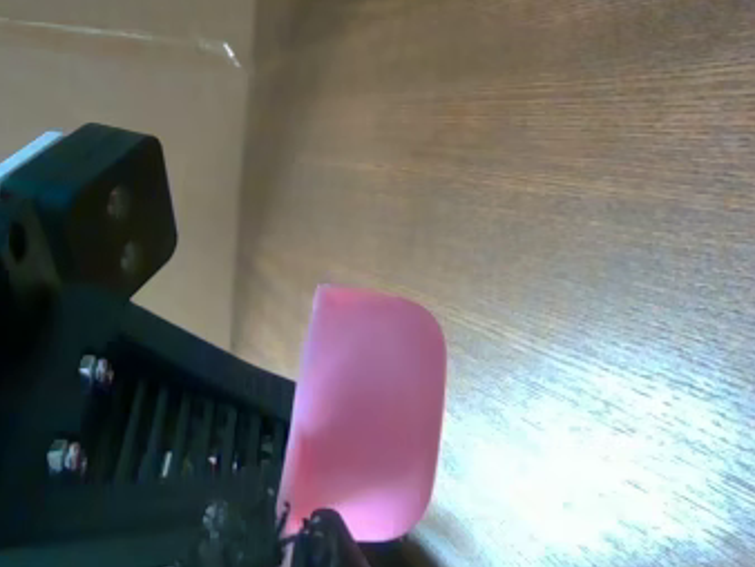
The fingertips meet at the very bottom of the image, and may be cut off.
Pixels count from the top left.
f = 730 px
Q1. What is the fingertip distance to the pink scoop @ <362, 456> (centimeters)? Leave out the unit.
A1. 1.8

